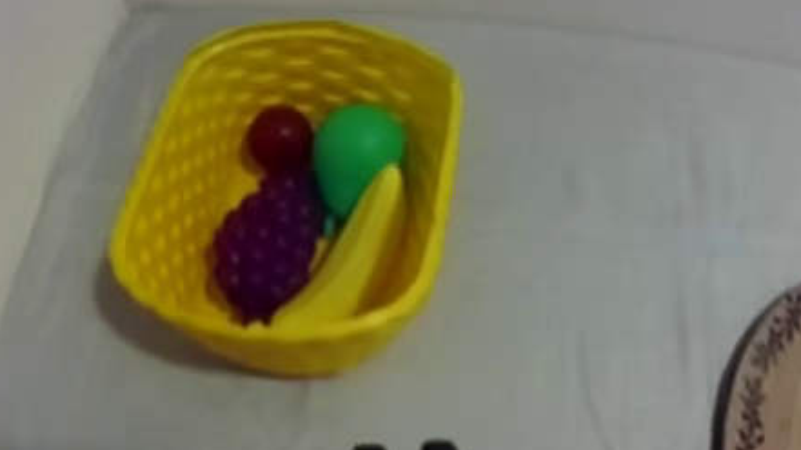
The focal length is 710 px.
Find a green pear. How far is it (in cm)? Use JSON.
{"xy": [358, 147], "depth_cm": 46.0}
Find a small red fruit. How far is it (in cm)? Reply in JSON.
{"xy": [280, 136], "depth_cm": 48.4}
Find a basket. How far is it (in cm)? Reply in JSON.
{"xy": [304, 42], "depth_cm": 46.6}
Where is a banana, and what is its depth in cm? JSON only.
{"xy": [358, 254], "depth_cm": 44.2}
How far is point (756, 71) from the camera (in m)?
0.581
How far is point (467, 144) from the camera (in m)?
0.547
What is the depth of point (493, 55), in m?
0.591
